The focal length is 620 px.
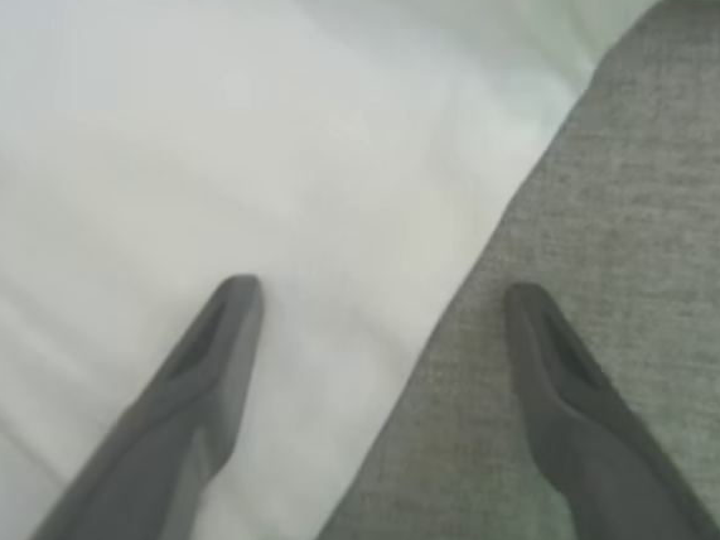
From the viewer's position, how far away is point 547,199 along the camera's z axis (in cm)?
9.7

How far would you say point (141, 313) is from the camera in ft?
0.34

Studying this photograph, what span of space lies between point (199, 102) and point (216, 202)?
1.8 centimetres

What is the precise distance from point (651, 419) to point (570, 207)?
1.33 inches

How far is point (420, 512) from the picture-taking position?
0.10m

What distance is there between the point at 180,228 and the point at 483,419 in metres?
0.06

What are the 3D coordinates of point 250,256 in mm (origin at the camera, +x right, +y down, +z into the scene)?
(-18, -2, 103)

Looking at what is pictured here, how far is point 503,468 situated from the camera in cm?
9.5

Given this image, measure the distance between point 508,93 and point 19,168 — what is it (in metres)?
0.09

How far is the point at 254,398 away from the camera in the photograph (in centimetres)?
9.9

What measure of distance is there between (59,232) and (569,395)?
8.6 cm

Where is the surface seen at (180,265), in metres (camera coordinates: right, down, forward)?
(-0.029, -0.001, 0.104)

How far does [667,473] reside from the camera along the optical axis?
7.2 centimetres

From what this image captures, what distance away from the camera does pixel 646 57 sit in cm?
9.9

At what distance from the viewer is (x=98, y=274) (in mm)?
106

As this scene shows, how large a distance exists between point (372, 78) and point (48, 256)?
6.4cm

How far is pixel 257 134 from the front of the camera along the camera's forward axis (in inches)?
4.12

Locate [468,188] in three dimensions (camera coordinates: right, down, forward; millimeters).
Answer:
(18, -13, 100)
